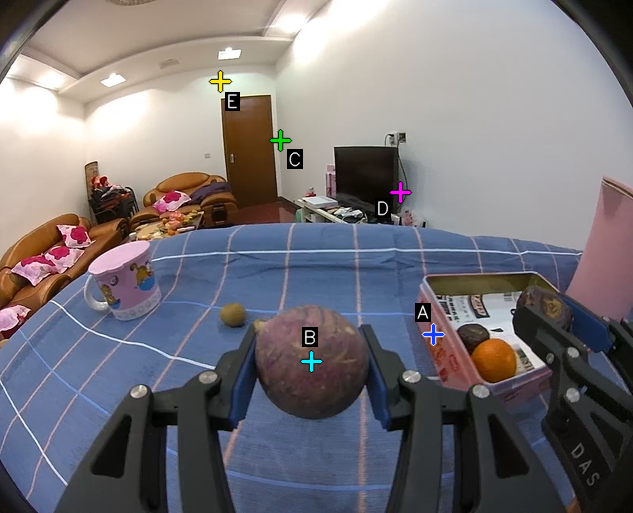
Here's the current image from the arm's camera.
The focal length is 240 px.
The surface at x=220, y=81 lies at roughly 3.1 metres from the camera.
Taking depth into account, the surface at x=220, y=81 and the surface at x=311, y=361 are 4.7 metres apart.
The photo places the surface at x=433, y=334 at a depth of 0.2 metres.
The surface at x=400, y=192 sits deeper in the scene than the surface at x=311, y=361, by 1.5 metres.
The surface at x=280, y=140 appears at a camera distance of 3.9 metres.
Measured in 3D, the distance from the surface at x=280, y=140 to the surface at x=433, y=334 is 4.4 metres.
